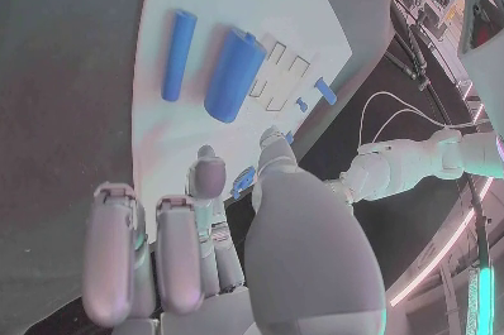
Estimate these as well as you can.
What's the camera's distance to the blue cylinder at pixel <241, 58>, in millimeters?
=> 110
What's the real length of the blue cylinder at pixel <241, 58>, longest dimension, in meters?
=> 0.06
